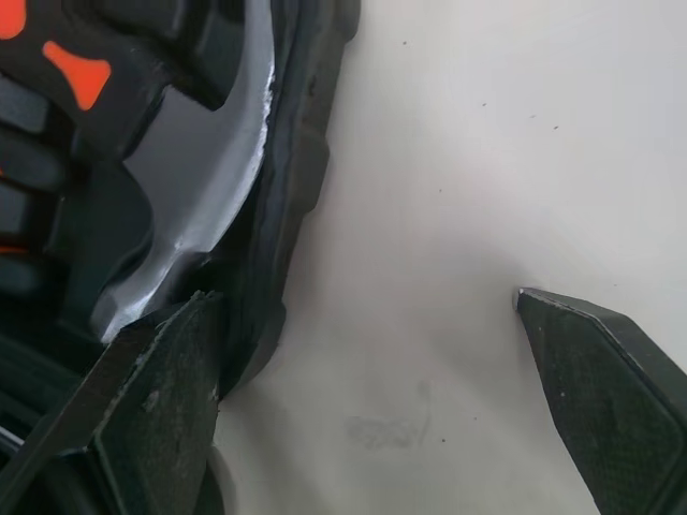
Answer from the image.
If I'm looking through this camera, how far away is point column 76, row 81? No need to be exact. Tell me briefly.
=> Around 0.10 metres.
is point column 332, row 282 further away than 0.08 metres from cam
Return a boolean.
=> true
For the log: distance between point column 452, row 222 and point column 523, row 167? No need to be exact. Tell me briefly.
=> That's roughly 0.02 metres.
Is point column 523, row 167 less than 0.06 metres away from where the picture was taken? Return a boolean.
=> false
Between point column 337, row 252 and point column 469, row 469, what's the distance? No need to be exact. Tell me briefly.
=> It's about 0.06 metres.
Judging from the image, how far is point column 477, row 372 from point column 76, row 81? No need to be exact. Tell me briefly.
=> Looks like 0.12 metres.
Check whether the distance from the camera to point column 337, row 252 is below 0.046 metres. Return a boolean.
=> false
